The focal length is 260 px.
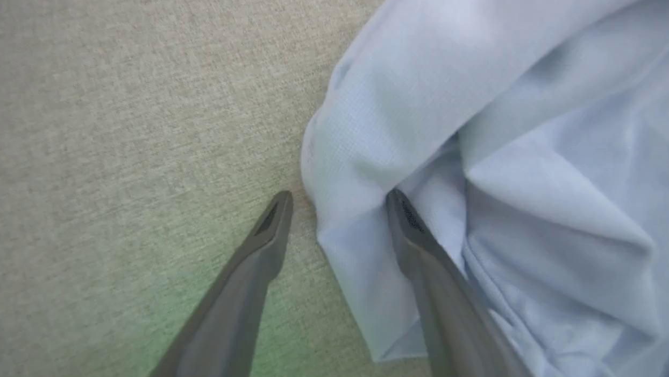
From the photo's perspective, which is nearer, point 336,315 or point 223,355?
point 223,355

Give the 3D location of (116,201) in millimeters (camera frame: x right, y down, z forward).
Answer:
(-74, 4, 86)

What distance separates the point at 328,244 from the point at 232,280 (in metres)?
0.037

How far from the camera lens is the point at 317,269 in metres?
0.094

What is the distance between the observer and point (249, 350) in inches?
2.53

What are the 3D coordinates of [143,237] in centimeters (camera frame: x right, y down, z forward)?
(-6.4, 1.7, 8.6)

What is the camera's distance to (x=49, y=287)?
0.079 metres

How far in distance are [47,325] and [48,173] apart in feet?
0.162

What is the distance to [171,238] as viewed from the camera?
0.087m

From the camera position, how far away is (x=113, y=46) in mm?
95

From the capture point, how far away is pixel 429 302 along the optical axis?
6.8 centimetres

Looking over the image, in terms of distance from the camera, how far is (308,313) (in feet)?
0.301

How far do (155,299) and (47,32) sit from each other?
4.43 inches

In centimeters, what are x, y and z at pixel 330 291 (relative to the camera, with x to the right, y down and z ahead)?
(-0.1, 3.6, 9.4)

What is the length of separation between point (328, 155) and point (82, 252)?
8.7 cm

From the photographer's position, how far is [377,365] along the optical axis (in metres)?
0.094

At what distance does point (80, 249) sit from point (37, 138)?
4.3cm

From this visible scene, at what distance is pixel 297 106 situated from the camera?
103mm

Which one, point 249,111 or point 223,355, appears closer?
point 223,355

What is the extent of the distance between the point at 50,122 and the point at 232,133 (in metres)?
0.064
